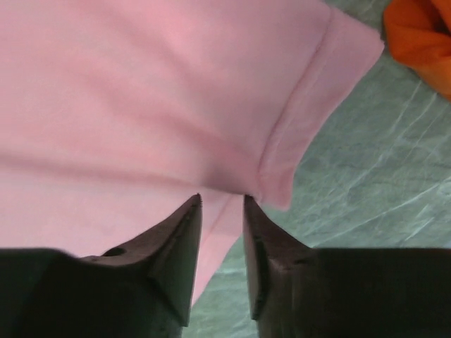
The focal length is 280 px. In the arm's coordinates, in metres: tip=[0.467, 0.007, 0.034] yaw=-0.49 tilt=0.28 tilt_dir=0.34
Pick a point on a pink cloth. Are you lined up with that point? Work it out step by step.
Pink cloth: at (141, 105)
Spot straight below the gripper: (216, 183)
Offset right in the picture ≈ -0.031 m
Offset up in the picture ≈ 0.052 m
Picture right, in the arm's axes = (cos(yaw), sin(yaw)) = (cos(-0.49), sin(-0.49)) = (0.882, -0.471)
Picture up, in the arm's axes = (-sin(yaw), cos(yaw)) = (0.471, 0.882)
Move = offset right × picture right + offset up × picture up = -0.031 × (0.882, -0.471) + 0.052 × (0.471, 0.882) = (-0.003, 0.060) m
Target = tip + move = (0.467, 0.007) + (-0.003, 0.060) = (0.464, 0.067) m
Distance to move = √((-0.003)² + 0.060²) = 0.060 m
Lined up (within 0.02 m)? 0.060 ≥ 0.02, so no
